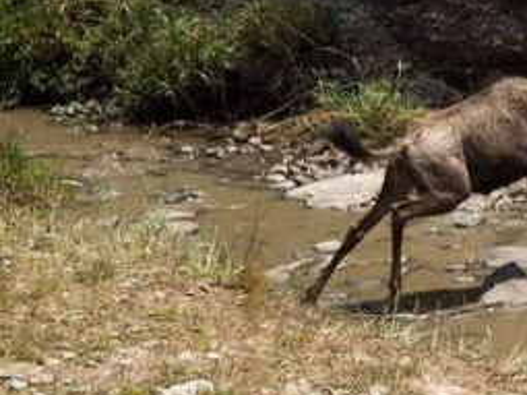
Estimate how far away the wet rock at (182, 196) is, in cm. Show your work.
Edges: (166, 196), (203, 197)
True span ≈ 19.4 cm
Apparent span = √((203 − 166)² + (197 − 196)²) = 37 px
Focal length ≈ 3510 px
Depth = focal length × true span ÷ apparent span = 3510 × 19.4 ÷ 37 = 1840.4 cm
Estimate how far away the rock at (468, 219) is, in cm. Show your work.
Edges: (446, 217), (487, 214)
True span ≈ 20.8 cm
Apparent span = √((487 − 446)² + (217 − 214)²) = 41 px
Depth = focal length × true span ÷ apparent span = 3510 × 20.8 ÷ 41 = 1780.7 cm
